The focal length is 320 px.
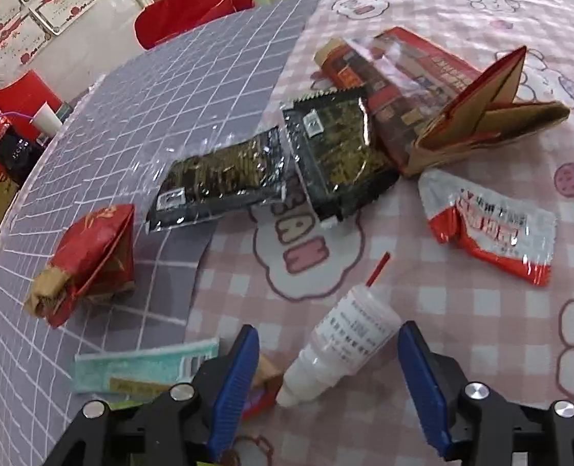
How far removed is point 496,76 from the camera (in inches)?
4.07

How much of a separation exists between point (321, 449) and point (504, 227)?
127mm

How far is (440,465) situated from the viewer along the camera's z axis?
0.084 meters

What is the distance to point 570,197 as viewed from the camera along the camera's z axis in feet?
0.362

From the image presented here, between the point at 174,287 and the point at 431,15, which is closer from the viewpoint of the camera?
the point at 174,287

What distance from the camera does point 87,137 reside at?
1.420ft

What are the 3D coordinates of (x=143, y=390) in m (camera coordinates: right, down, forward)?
(-0.083, 0.085, 0.146)

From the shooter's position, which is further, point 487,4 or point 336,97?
point 487,4

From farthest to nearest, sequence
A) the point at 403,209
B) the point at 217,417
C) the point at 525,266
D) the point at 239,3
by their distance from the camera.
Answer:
the point at 239,3
the point at 403,209
the point at 525,266
the point at 217,417

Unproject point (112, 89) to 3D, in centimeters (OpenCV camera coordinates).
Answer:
(-36.6, -29.6, 52.9)

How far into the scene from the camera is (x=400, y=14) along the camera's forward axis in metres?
0.257

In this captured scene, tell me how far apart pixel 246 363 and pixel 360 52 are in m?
0.212

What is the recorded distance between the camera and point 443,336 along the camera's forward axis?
11.0 centimetres

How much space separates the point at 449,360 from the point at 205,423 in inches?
2.94

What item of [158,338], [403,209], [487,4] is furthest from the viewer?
[487,4]

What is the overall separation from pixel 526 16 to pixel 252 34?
330 mm

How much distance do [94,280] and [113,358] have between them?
5.7 centimetres

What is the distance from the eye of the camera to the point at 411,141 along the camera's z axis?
0.156 meters

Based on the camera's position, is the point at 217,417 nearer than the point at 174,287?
Yes

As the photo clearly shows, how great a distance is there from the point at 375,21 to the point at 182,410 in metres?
0.348

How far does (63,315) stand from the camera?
149 millimetres

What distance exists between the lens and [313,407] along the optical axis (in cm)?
11.7

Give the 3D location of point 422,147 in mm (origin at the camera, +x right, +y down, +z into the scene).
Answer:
(53, -35, 114)
